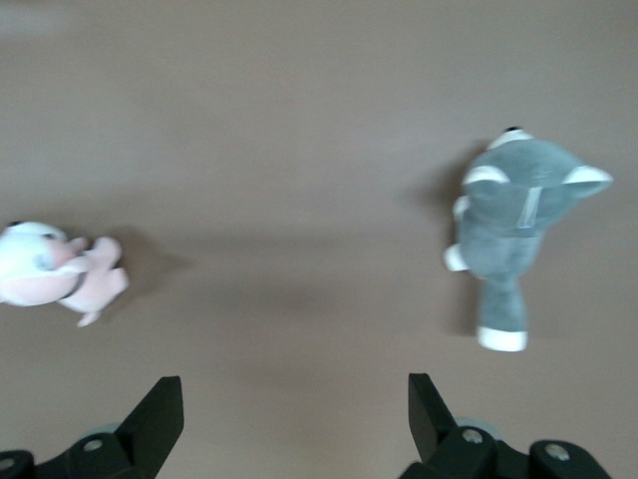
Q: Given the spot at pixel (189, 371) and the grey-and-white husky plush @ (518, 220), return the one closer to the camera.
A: the grey-and-white husky plush @ (518, 220)
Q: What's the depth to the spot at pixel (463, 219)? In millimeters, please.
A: 520 mm
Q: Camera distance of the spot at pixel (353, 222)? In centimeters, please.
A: 58.6 cm
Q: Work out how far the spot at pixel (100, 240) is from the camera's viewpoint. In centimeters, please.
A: 61.9 cm
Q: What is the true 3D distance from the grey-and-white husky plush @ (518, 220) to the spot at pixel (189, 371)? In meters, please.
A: 0.556 m
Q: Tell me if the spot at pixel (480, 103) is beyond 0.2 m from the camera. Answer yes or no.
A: yes
